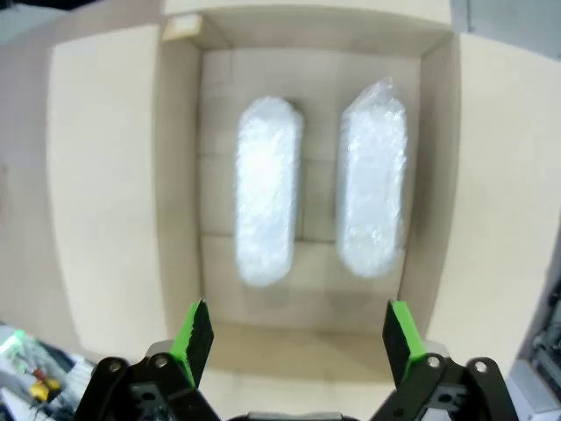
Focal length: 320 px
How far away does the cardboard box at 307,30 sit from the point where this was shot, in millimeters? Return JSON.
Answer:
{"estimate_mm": 257}
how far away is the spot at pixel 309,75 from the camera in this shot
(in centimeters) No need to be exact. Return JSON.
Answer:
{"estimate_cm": 32}
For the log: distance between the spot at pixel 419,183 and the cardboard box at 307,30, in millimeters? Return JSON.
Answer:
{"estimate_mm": 195}
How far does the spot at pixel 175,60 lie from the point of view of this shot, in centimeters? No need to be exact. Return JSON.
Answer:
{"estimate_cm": 27}
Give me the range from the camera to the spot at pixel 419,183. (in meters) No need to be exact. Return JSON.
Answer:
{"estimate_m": 0.32}
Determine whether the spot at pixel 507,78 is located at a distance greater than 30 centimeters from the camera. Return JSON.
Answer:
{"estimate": false}
